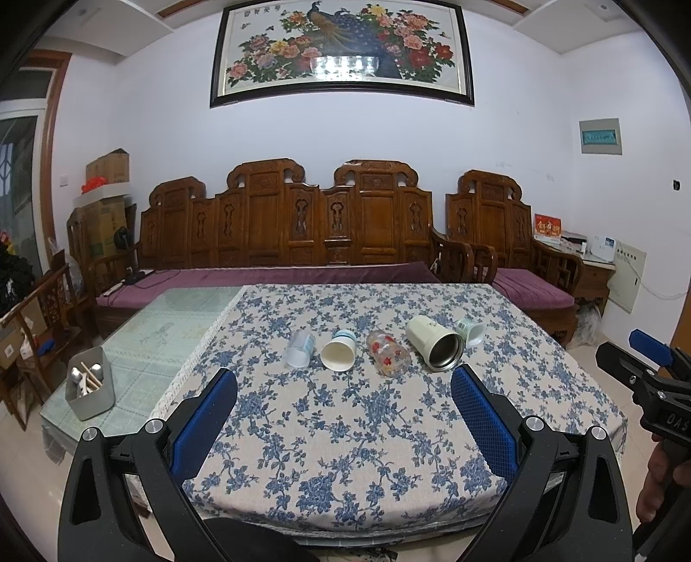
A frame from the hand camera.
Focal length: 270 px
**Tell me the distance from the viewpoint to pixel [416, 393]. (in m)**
Measured from the camera, pixel [416, 393] is 0.47 meters away.

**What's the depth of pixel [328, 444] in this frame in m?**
Measured from the camera, pixel [328, 444] is 0.36 meters away.

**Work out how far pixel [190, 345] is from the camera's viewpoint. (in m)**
The range from the camera to pixel [190, 345] is 0.60 meters.

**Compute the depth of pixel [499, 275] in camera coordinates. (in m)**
The distance from the camera to pixel [499, 275] is 1.37 meters.

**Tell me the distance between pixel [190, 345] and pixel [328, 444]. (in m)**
The Euclidean distance from pixel [190, 345] to pixel [328, 444] measures 0.46 meters.

